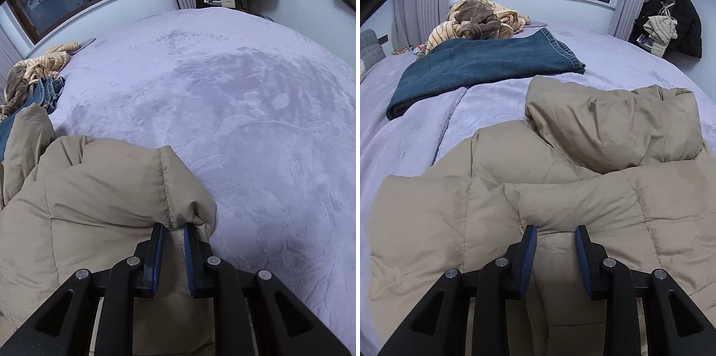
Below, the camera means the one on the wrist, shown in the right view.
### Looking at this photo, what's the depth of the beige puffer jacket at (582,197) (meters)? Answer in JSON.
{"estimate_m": 0.113}

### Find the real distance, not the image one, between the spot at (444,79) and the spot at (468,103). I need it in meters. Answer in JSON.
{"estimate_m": 0.104}

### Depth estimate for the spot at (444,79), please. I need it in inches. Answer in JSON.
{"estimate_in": 9.9}

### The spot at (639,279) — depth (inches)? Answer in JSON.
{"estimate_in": 2.3}

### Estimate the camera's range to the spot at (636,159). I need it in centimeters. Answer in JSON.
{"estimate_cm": 13.9}

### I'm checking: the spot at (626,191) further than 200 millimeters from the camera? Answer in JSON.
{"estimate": false}

